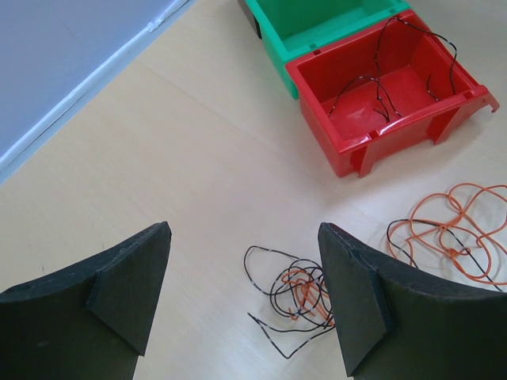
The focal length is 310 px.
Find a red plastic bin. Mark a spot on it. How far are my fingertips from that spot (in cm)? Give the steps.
Where the fingertips would meet: at (243, 228), depth ≈ 14.9 cm
Red plastic bin: at (423, 66), depth ≈ 34.4 cm
Ahead = object depth - fingertip depth = 34.4 - 14.9 = 19.5 cm
Right of the fingertips ≈ 19.4 cm
Down from the fingertips ≈ -15.9 cm
Straight-line distance = √(ahead² + right² + down²) = √(19.5² + 19.4² + (-15.9)²) = 31.8 cm
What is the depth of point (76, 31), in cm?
43.6
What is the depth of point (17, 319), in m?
0.055
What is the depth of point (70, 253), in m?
0.370
